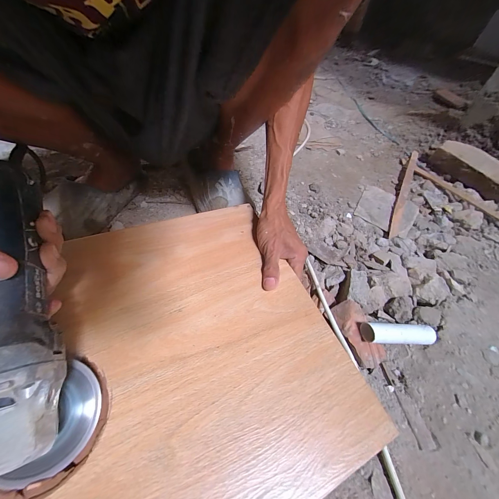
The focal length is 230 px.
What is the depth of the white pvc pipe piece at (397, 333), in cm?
38.3
